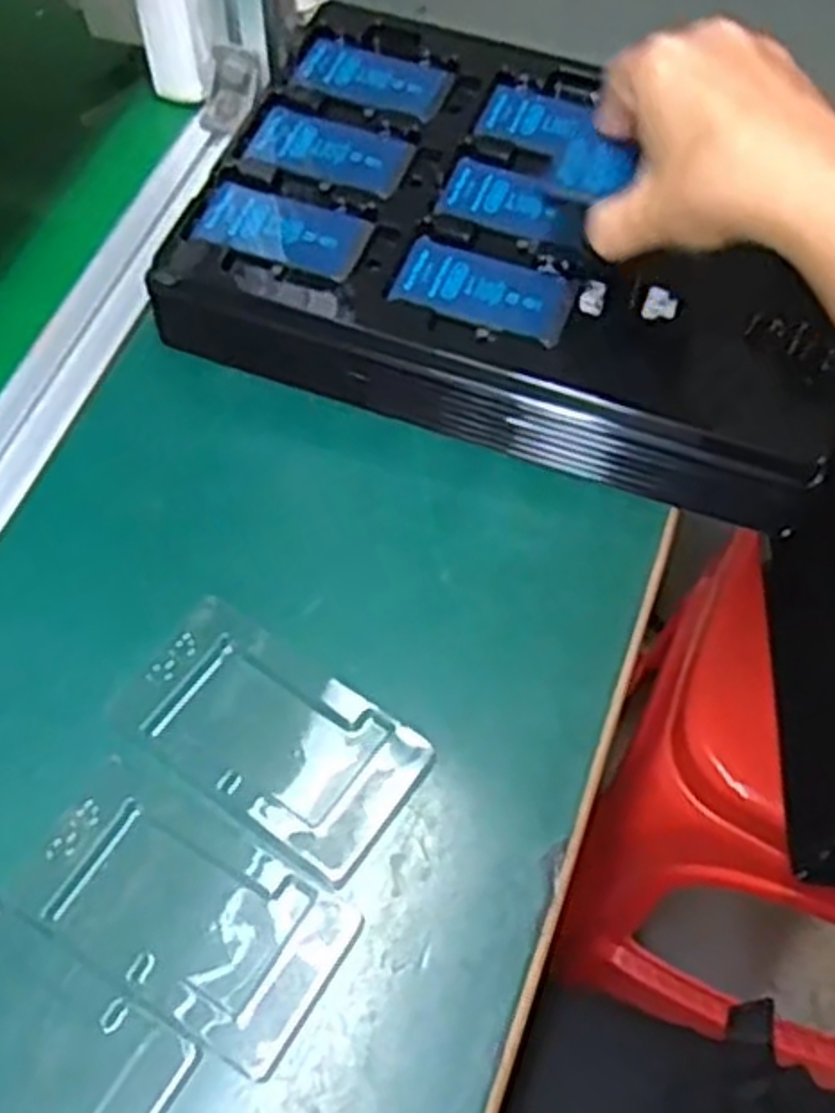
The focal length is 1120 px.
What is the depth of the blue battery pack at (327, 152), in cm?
59.6
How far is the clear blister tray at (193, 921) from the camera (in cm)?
45.0
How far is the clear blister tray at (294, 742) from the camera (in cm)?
48.4
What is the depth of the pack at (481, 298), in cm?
55.1
